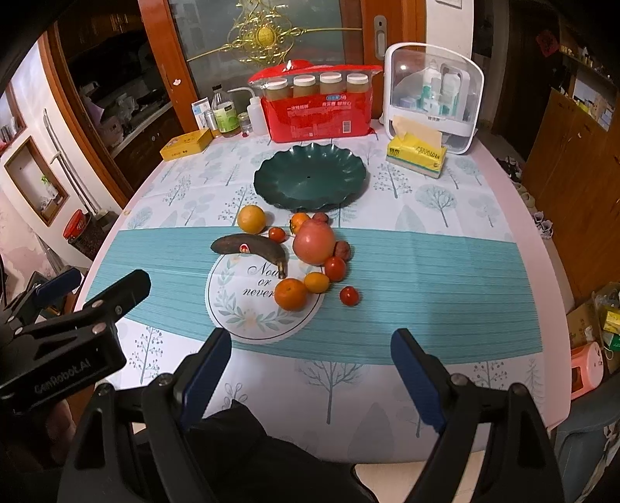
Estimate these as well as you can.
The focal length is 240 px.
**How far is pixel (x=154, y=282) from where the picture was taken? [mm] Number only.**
399

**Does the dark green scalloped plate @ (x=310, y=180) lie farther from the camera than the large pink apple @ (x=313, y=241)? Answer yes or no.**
Yes

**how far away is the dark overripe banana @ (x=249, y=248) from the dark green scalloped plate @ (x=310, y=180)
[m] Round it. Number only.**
0.22

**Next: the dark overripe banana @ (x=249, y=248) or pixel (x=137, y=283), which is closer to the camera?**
pixel (x=137, y=283)

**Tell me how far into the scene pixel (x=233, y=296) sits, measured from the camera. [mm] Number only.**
365

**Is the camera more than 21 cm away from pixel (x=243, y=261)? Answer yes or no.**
Yes

